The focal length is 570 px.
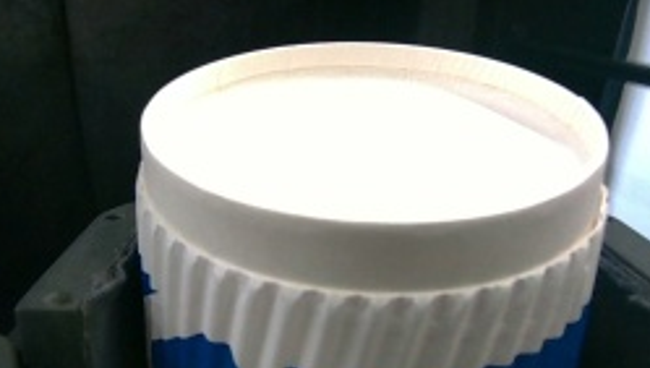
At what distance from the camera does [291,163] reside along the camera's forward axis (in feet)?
0.222

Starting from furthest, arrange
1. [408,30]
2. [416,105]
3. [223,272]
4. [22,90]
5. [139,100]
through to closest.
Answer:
[408,30]
[139,100]
[22,90]
[416,105]
[223,272]

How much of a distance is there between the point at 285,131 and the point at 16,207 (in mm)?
1242

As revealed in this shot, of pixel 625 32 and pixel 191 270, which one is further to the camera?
pixel 625 32

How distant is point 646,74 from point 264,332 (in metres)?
1.312

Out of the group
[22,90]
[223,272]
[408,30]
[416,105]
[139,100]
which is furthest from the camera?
[408,30]

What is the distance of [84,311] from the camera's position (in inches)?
2.59

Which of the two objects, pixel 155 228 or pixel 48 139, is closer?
pixel 155 228

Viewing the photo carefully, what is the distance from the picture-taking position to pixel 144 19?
3.770 feet

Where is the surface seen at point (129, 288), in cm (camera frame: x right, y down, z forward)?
(-2.7, 1.4, 7.5)

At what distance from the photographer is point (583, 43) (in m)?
1.354

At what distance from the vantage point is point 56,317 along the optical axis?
6.5 centimetres

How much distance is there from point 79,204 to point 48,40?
352mm

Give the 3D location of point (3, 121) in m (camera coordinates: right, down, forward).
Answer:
(-0.624, -0.122, 1.077)

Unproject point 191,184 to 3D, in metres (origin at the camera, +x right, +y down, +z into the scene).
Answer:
(-0.014, 0.000, 0.060)

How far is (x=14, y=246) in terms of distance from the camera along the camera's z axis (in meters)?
1.165

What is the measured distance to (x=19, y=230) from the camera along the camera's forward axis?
1.162 metres

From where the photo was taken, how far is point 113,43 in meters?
1.142

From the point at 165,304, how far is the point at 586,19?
1470mm

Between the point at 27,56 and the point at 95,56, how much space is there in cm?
12.6

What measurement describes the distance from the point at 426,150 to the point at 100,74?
1.200 metres

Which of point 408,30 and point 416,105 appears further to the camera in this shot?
point 408,30

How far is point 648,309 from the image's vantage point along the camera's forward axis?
0.239 feet
